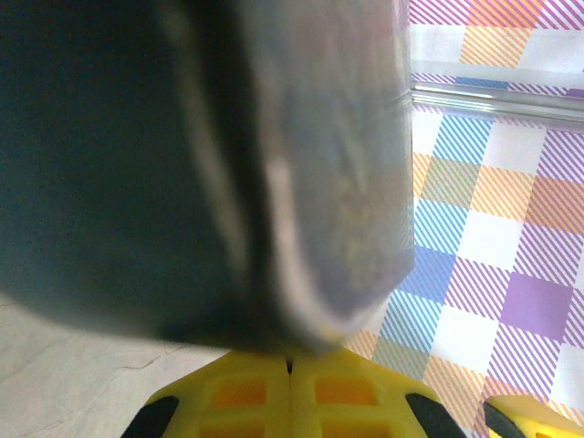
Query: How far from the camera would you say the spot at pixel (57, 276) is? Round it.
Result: 5 inches
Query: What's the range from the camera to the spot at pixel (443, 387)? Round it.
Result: 23 inches
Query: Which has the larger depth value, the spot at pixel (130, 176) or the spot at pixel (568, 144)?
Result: The spot at pixel (568, 144)
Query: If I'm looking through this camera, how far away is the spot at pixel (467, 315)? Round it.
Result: 24 inches
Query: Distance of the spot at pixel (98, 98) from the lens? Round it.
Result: 5 inches
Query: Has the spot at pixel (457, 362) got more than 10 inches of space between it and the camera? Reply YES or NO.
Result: YES
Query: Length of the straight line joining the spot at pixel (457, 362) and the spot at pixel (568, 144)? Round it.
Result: 17 inches
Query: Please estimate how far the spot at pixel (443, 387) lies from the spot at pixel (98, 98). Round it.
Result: 26 inches
